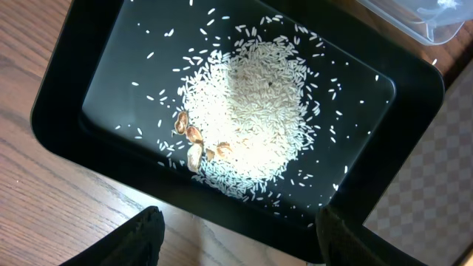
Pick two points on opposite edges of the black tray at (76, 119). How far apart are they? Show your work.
Physical size: about 26.8 cm
Edges: (65, 23), (398, 168)
Size in the image = sqrt((398 - 65)^2 + (168 - 23)^2) = 363 px
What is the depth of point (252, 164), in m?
0.23
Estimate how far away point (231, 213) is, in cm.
21.6
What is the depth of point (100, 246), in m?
0.06
